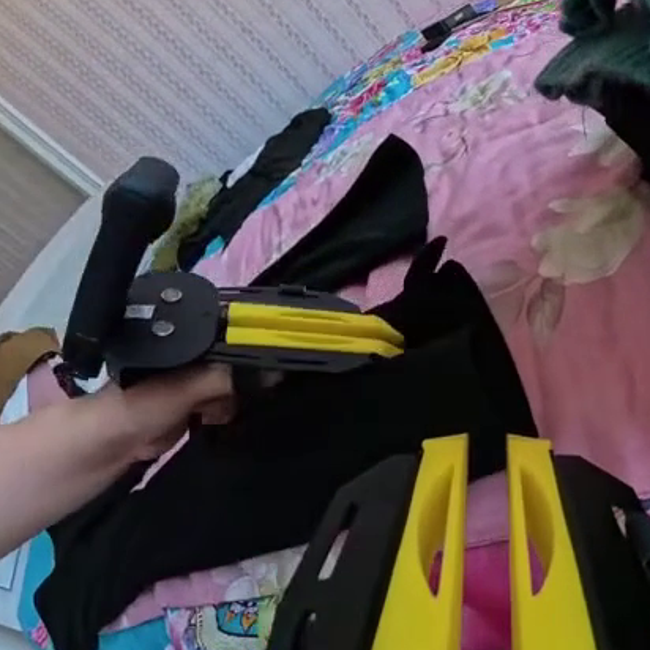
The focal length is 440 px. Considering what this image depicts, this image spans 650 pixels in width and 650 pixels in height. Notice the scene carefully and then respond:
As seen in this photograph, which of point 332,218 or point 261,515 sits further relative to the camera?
point 332,218

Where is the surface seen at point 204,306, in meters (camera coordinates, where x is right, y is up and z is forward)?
(-0.066, 0.011, 0.247)

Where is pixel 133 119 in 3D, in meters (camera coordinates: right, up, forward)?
(-0.878, 0.914, 1.868)

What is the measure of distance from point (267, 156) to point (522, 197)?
92.7 cm

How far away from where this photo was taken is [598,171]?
0.834 feet

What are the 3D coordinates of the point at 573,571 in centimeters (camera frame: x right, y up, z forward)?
(4.2, -4.3, 6.1)

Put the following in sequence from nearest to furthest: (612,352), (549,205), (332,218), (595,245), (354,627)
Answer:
(354,627)
(612,352)
(595,245)
(549,205)
(332,218)

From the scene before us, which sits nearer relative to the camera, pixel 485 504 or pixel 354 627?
pixel 354 627

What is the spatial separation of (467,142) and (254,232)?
0.444 metres

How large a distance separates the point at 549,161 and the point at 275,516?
32.1 centimetres

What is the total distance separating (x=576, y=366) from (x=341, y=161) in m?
0.564

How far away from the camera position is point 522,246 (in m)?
0.261

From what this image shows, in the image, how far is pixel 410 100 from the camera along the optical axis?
0.713 metres

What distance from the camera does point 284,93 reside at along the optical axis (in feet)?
5.803

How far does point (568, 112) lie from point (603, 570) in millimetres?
409

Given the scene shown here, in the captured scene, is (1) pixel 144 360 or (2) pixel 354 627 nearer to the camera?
(2) pixel 354 627

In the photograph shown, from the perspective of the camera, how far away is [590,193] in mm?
246

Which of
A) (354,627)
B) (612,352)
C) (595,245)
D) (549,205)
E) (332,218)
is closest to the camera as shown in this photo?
(354,627)

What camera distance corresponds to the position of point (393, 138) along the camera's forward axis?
0.459 meters

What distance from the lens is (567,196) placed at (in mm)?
260

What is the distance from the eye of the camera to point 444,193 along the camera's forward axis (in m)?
0.384

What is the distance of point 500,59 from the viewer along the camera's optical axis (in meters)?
0.560

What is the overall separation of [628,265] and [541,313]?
5.3cm
